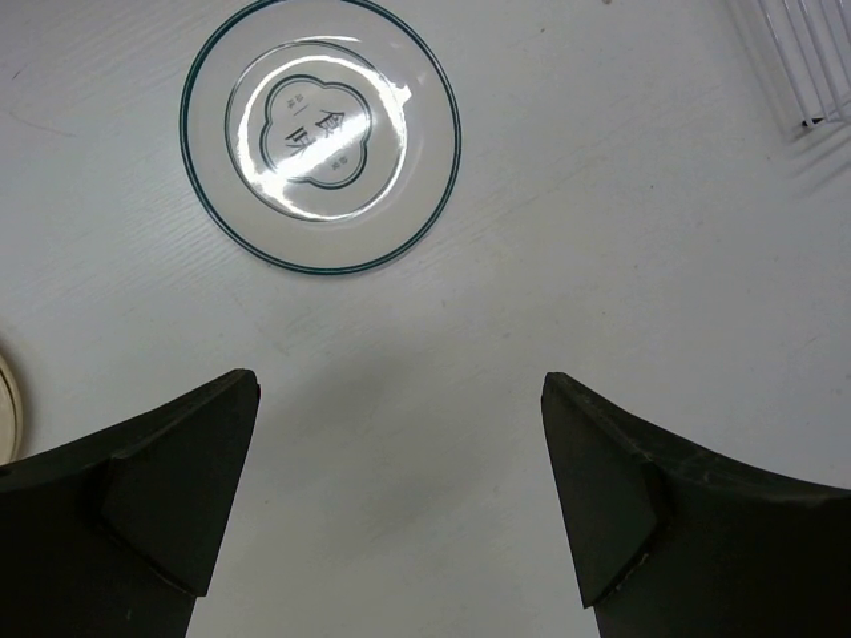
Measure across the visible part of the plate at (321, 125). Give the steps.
Real span ≈ 18.8 cm
Opposite edges: (181, 136), (460, 136)
Apparent span = 460 - 181 = 279 px
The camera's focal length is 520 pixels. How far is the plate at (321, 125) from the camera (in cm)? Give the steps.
Depth = focal length * real span / apparent span = 520 * 18.8 / 279 = 35.0 cm
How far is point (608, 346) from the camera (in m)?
0.409
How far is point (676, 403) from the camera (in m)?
0.426
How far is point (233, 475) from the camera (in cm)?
13.5
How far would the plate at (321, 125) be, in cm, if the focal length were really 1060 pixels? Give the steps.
Depth = focal length * real span / apparent span = 1060 * 18.8 / 279 = 71.4 cm
